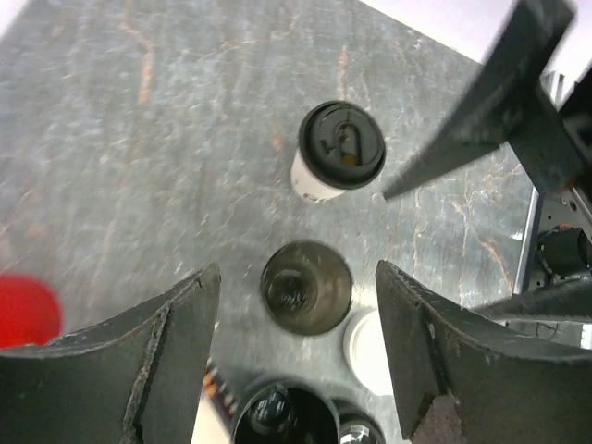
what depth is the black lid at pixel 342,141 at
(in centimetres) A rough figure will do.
Its depth is about 34 centimetres.
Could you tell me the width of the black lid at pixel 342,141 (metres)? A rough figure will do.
I'd estimate 0.09 metres.
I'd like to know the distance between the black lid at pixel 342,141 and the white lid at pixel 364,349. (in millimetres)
Straight line: 229 millimetres.
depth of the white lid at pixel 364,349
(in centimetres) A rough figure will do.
That's 40 centimetres.
